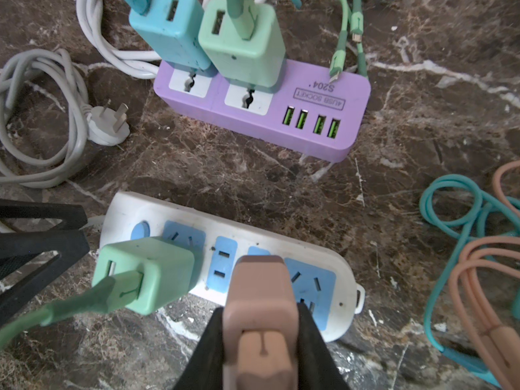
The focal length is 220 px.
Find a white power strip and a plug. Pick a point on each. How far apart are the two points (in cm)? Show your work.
White power strip: pixel (319, 271), depth ≈ 13.8 cm
Plug: pixel (109, 130), depth ≈ 19.0 cm
Difference in the image plane ≈ 19.3 cm
Depth difference = 19.0 - 13.8 = 5.2 cm
Distance = √(difference in the image plane² + depth difference²) = √(19.3² + 5.2²) = 20.0 cm
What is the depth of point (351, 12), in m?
0.166
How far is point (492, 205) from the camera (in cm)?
13.7
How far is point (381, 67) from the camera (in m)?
0.171
